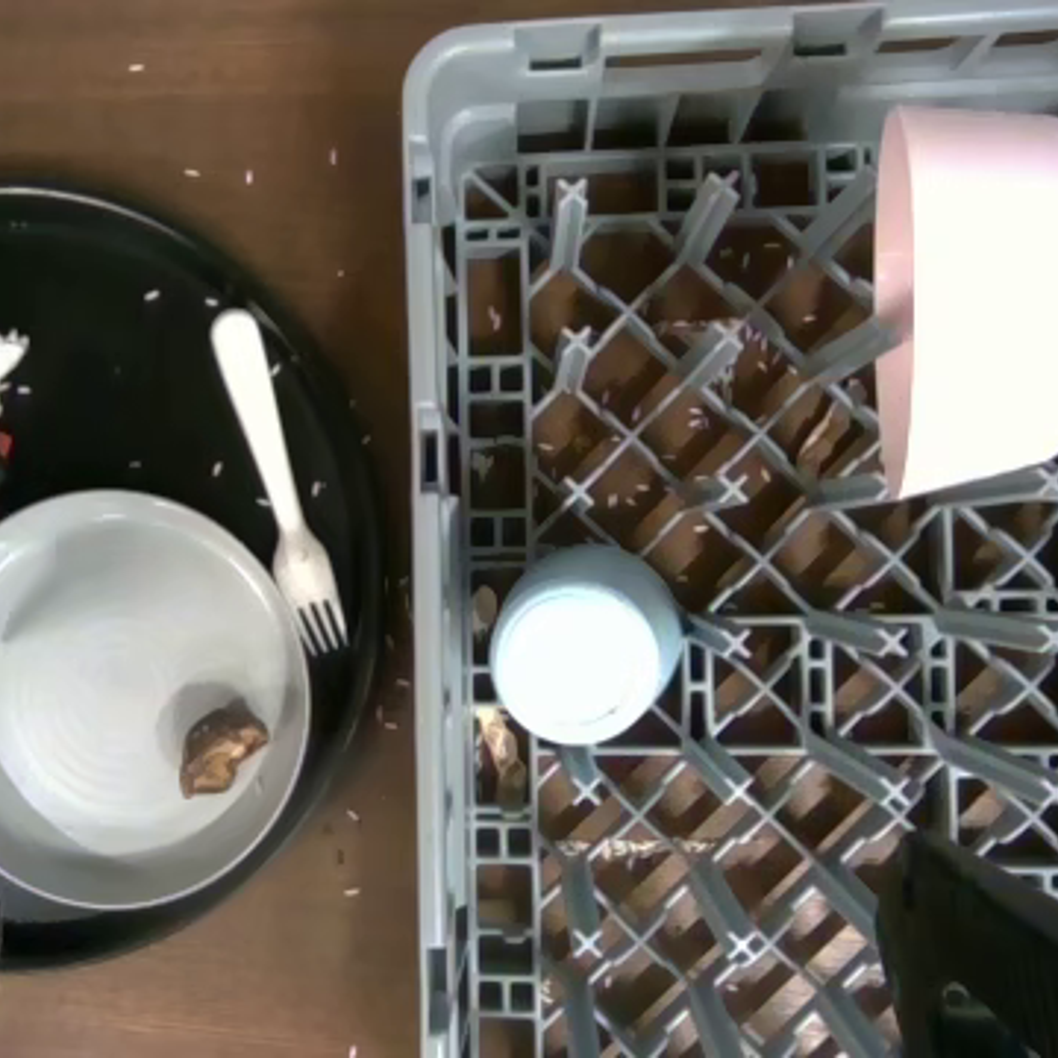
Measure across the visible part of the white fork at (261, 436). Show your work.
True span ≈ 16.0 cm
Endpoints: (224, 315), (328, 652)
Apparent span = √((328 - 224)² + (652 - 315)²) = 353 px
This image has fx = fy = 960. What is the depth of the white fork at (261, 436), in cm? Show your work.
Distance = focal length · true span / apparent span = 960 · 16.0 / 353 = 43.5 cm
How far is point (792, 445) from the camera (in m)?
0.417
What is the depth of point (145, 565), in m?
0.441
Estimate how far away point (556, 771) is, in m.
0.413
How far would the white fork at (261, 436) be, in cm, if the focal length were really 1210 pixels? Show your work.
Distance = focal length · true span / apparent span = 1210 · 16.0 / 353 = 54.8 cm
